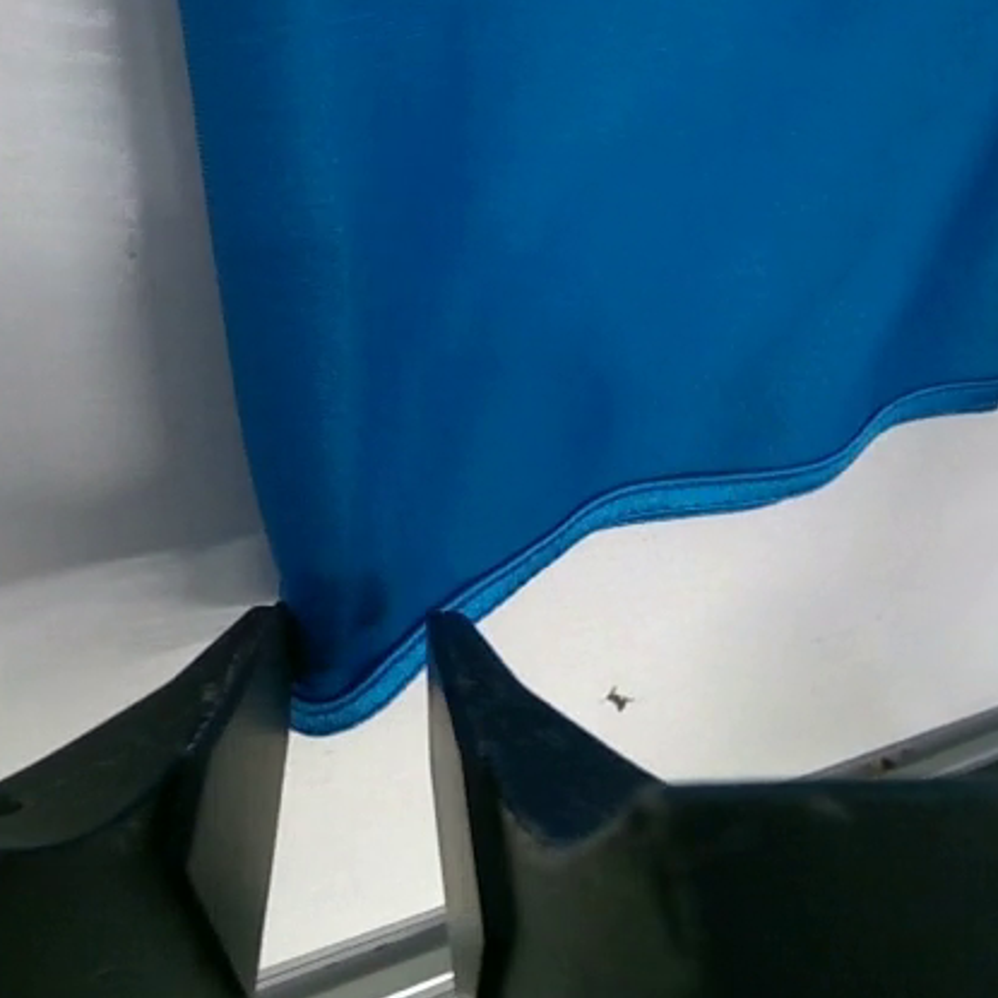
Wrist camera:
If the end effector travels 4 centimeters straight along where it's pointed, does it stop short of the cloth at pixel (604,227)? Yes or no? Yes
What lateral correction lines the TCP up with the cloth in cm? right: 4.3
